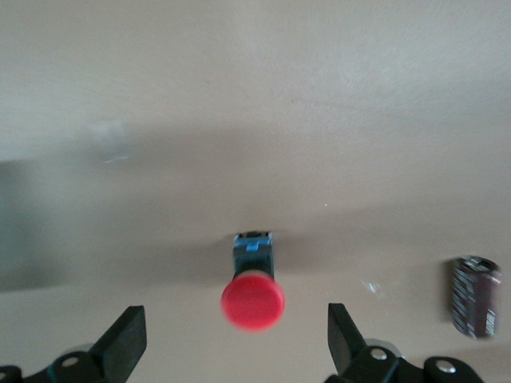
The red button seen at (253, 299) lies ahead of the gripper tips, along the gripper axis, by 21 millimeters.
